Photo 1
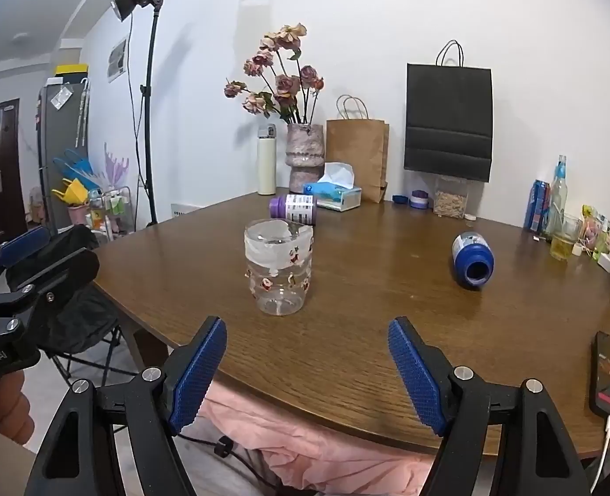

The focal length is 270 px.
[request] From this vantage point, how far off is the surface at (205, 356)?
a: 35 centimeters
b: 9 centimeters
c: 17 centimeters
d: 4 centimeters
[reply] b
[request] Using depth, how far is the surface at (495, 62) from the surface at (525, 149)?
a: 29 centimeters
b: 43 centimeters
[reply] a
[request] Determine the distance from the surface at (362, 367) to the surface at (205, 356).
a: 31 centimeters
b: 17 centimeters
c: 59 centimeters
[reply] b
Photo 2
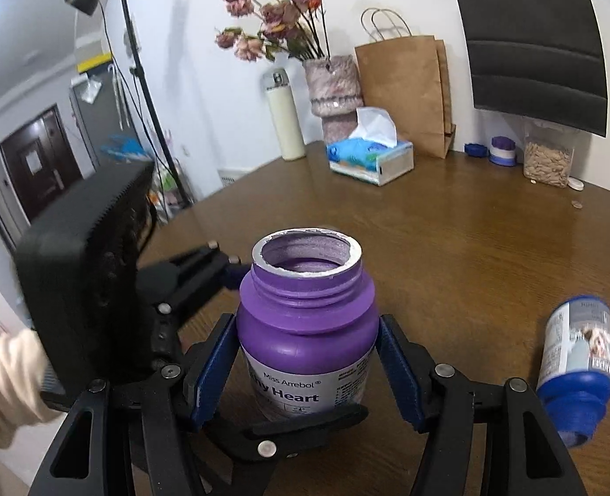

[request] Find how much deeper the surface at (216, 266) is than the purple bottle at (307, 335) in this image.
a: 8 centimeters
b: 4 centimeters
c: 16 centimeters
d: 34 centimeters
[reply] a
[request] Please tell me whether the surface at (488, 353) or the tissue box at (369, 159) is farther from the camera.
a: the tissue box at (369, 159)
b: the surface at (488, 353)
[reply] a
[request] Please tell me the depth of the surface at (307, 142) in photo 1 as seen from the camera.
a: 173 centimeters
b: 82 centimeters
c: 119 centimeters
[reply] b
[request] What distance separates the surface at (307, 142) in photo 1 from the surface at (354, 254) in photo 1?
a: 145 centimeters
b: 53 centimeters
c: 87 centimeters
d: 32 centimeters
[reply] b
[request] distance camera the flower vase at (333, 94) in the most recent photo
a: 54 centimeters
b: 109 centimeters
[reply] a
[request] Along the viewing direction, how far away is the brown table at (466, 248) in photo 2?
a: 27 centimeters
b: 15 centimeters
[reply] a
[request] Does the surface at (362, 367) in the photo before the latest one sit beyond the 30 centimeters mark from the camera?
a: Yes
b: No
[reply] b
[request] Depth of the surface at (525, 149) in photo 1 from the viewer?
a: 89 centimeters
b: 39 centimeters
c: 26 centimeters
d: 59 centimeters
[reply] d
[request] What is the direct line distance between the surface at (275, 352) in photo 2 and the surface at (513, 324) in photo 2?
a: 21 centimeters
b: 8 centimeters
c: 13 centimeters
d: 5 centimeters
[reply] a
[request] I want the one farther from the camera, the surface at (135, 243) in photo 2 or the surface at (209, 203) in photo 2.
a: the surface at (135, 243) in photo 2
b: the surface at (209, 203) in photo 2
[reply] b
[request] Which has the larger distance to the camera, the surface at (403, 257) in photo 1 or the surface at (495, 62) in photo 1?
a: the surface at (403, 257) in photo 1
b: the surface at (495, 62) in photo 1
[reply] b
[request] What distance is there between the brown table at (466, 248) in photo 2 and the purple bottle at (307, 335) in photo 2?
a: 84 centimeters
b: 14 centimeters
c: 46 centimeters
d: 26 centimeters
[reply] d
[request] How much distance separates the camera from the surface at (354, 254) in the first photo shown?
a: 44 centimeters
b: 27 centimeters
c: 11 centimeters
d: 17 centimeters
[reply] a
